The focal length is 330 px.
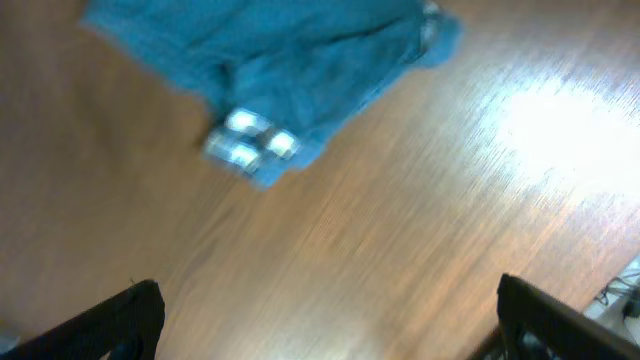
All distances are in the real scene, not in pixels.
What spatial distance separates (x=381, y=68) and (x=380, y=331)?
272 millimetres

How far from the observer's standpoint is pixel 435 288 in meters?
0.33

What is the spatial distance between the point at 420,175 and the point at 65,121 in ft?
1.02

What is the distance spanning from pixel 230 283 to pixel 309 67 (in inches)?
8.73

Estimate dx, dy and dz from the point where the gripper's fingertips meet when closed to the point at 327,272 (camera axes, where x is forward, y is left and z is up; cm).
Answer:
(22.8, -1.1, -5.9)

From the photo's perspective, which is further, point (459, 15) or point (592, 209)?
point (592, 209)

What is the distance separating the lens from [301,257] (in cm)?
31.7

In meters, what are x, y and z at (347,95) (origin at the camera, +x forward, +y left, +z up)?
(0.235, -0.022, 0.060)

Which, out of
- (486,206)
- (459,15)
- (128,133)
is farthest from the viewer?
(486,206)

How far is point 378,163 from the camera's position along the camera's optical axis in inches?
11.34

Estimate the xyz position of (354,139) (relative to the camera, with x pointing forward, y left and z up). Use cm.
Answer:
(28.1, -3.2, 3.4)

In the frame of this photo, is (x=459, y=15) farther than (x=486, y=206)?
No

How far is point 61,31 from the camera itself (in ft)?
0.82

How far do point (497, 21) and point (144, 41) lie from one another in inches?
10.78

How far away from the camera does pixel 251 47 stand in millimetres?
241

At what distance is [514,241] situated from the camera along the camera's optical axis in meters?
0.32

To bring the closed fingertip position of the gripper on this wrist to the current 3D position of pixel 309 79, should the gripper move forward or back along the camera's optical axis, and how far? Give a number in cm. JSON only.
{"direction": "forward", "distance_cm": 14.3}

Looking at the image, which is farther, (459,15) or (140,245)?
(140,245)

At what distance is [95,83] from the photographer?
262 mm

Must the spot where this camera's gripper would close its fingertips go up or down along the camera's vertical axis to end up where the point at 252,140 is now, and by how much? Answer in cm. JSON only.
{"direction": "up", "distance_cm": 6.5}

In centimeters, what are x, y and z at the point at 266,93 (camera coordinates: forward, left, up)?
(24.4, 3.8, 6.4)

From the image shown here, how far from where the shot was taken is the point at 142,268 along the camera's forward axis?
317 mm

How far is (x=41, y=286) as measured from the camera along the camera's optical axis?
0.32 meters

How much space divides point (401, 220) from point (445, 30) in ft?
0.54

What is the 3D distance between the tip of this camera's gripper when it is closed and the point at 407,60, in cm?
18.4

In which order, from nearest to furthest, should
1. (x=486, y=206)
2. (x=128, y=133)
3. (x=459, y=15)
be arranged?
(x=459, y=15) → (x=128, y=133) → (x=486, y=206)

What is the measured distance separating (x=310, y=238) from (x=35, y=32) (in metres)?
0.28
